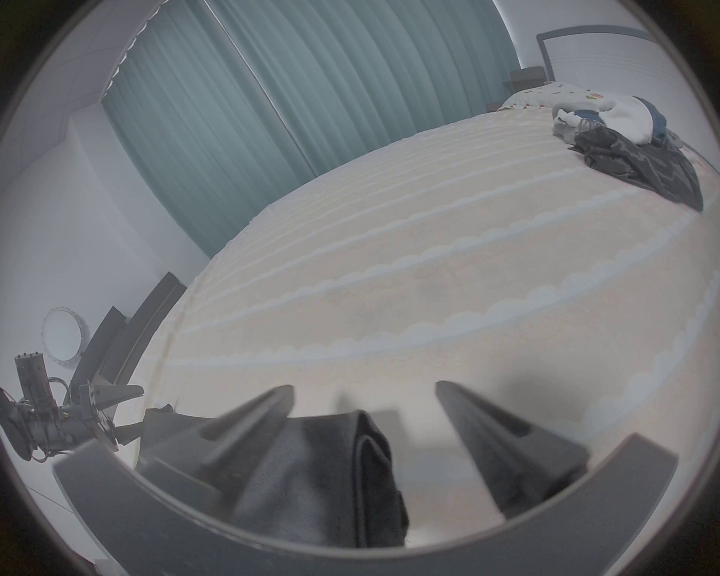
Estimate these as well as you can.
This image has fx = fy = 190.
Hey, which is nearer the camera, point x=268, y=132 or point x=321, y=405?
When point x=268, y=132 and point x=321, y=405 are compared by distance to the camera, the closer is point x=321, y=405.
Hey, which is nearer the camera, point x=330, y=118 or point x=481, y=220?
When point x=330, y=118 and point x=481, y=220 are compared by distance to the camera, the closer is point x=481, y=220.
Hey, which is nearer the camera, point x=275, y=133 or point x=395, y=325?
When point x=275, y=133 and point x=395, y=325 are compared by distance to the camera, the closer is point x=395, y=325.
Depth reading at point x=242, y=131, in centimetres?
From where the picture was taken, point x=242, y=131 is about 105.5 centimeters away.
